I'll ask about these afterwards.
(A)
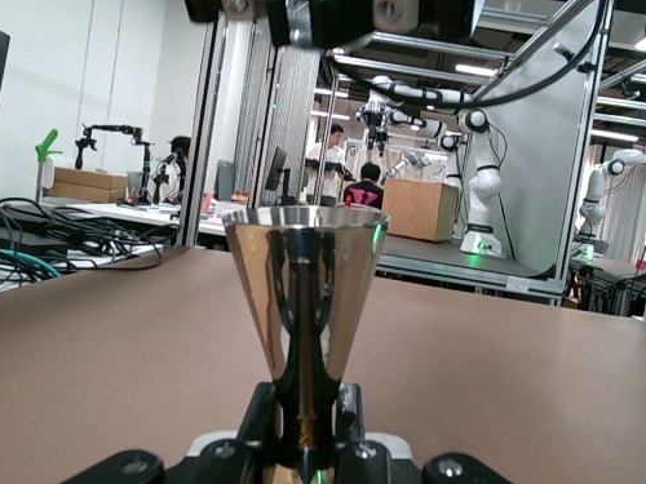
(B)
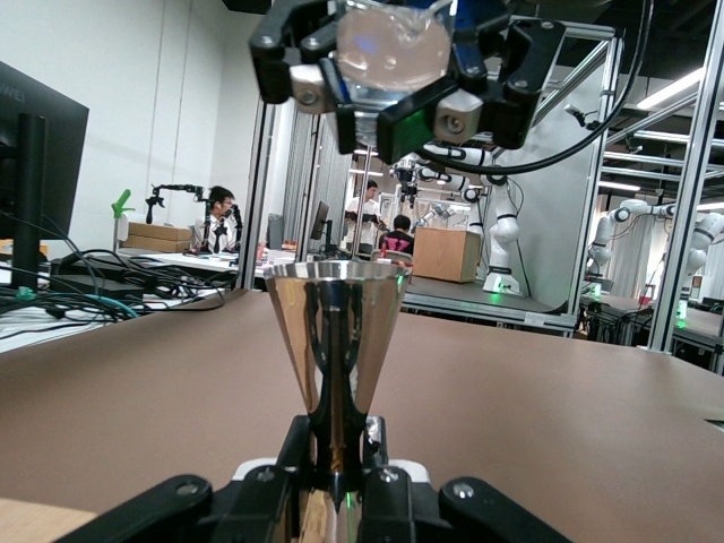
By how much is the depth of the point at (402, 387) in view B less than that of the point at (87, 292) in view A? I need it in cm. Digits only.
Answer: 12.8
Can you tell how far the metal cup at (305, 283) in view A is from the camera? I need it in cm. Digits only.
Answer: 12.1
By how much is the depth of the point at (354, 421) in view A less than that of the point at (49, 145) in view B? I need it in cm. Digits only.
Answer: 77.0
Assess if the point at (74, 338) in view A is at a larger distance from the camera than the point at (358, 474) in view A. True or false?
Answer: true
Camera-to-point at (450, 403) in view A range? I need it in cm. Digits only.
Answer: 50.7
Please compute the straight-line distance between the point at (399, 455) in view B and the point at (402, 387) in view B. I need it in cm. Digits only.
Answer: 19.7
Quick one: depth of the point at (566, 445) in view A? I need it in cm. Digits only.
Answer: 44.6
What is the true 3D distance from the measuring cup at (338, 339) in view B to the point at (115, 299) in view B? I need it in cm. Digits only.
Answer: 89.6
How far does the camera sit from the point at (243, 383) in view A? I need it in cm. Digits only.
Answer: 48.1
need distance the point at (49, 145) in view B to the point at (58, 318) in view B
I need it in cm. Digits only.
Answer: 42.4
